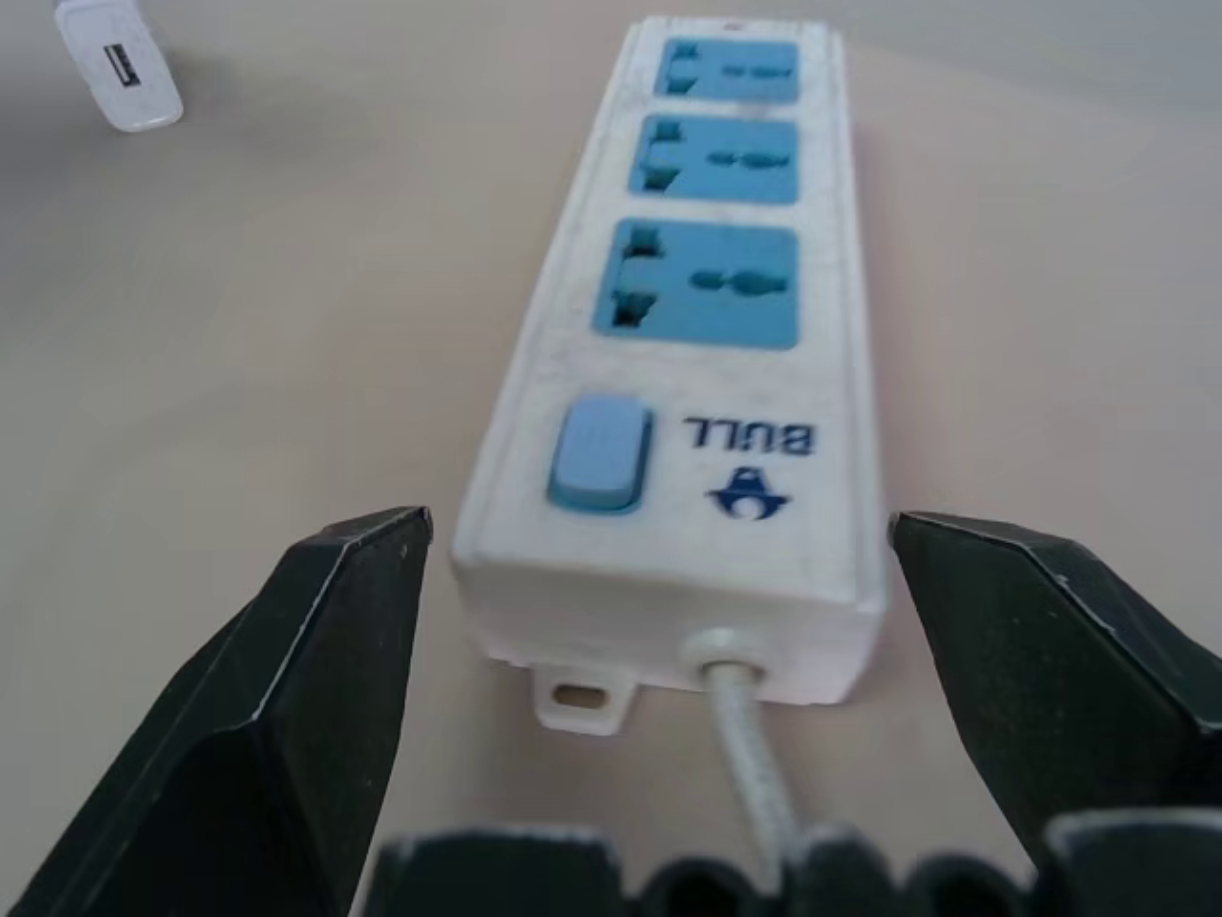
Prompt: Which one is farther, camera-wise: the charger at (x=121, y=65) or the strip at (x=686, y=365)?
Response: The charger

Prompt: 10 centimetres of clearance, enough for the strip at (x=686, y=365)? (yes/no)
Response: Yes

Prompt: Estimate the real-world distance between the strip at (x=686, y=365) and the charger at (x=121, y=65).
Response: 21.7 centimetres

